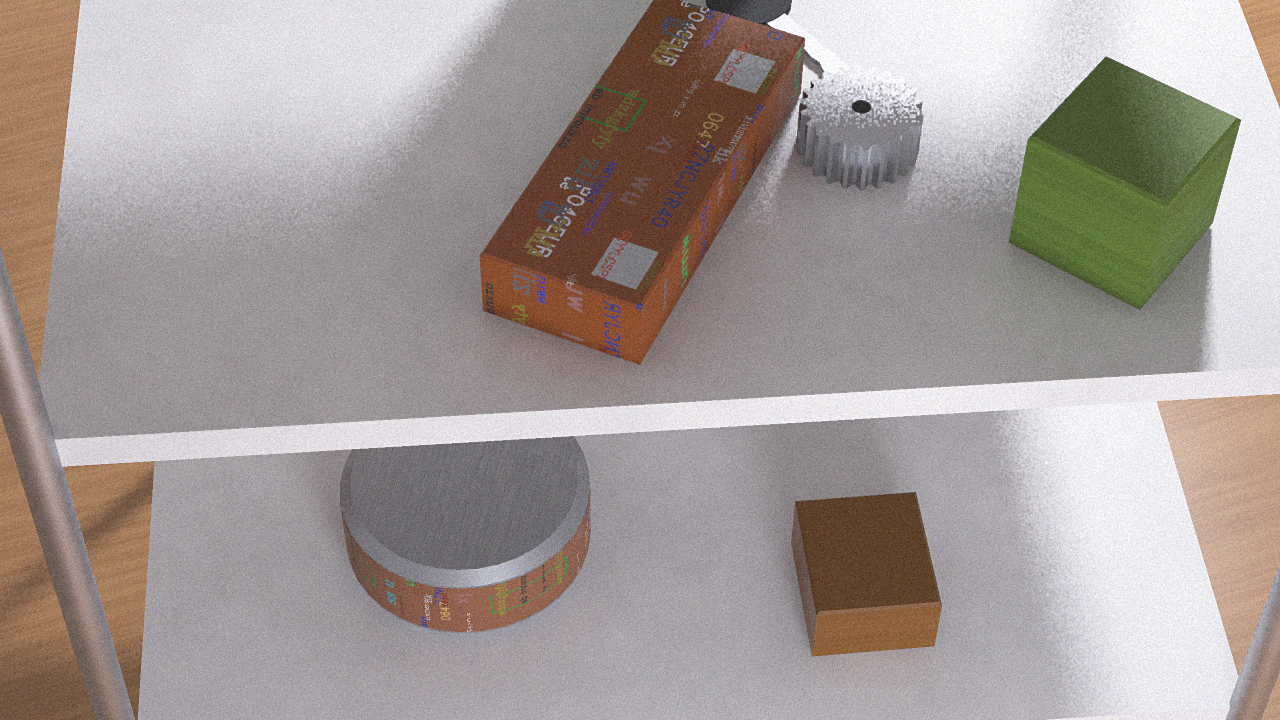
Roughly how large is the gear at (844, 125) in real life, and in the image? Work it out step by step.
Actual span: about 3.6 cm
Edge pixels: (798, 122), (920, 132)
Apparent span = sqrt((920 - 798)^2 + (132 - 122)^2) = 122 px
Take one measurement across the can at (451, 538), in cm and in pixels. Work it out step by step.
Actual span: about 8.2 cm
Edge pixels: (346, 545), (590, 530)
Apparent span = sqrt((590 - 346)^2 + (545 - 530)^2) = 244 px
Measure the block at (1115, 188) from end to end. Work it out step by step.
Actual span: about 5.9 cm
Edge pixels: (1073, 275), (1167, 85)
Apparent span = sqrt((1167 - 1073)^2 + (275 - 85)^2) = 212 px
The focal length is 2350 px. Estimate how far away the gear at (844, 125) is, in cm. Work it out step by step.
Depth = focal length * actual span / apparent span = 2350 * 3.6 / 122 = 69.3 cm
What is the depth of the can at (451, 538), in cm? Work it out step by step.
Depth = focal length * actual span / apparent span = 2350 * 8.2 / 244 = 79.0 cm
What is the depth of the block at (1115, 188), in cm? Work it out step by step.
Depth = focal length * actual span / apparent span = 2350 * 5.9 / 212 = 65.4 cm
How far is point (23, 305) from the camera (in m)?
1.143
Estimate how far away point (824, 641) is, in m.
0.784
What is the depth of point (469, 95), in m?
0.715
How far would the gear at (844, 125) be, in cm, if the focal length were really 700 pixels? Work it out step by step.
Depth = focal length * actual span / apparent span = 700 * 3.6 / 122 = 20.7 cm
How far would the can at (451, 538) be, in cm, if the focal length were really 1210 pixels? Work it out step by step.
Depth = focal length * actual span / apparent span = 1210 * 8.2 / 244 = 40.7 cm
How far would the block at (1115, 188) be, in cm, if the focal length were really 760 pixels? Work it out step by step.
Depth = focal length * actual span / apparent span = 760 * 5.9 / 212 = 21.2 cm
